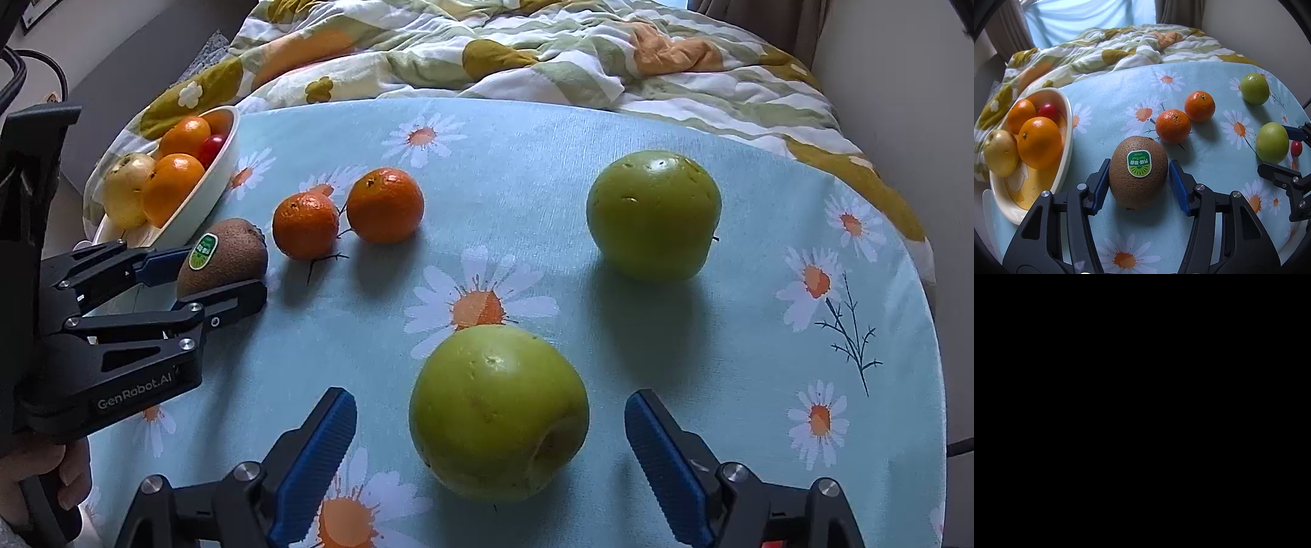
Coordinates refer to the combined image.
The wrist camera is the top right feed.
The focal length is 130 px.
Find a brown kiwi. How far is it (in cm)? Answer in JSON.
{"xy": [1138, 172], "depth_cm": 9.1}
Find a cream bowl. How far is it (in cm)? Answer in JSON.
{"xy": [1067, 135], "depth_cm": 11.1}
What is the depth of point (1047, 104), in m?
0.146
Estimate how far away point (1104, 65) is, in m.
0.531
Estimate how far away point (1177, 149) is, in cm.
13.4
